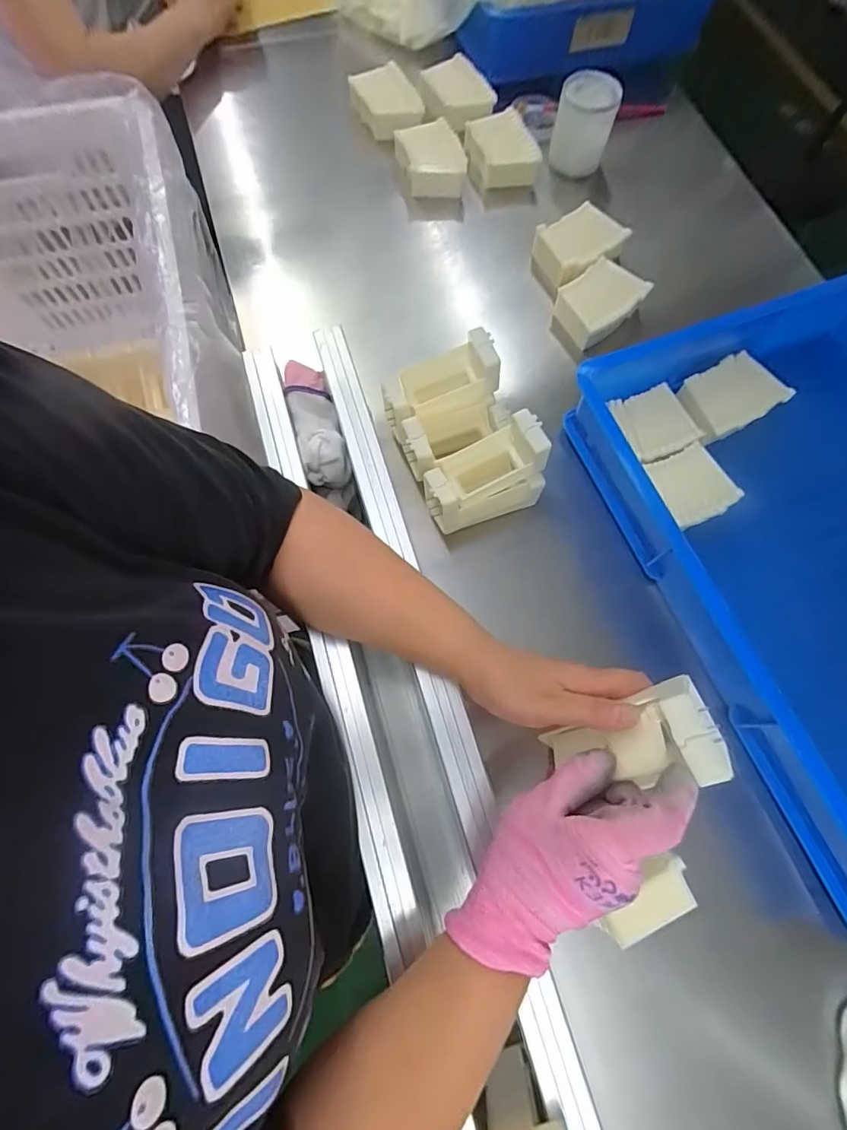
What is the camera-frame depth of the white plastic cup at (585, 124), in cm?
71.7
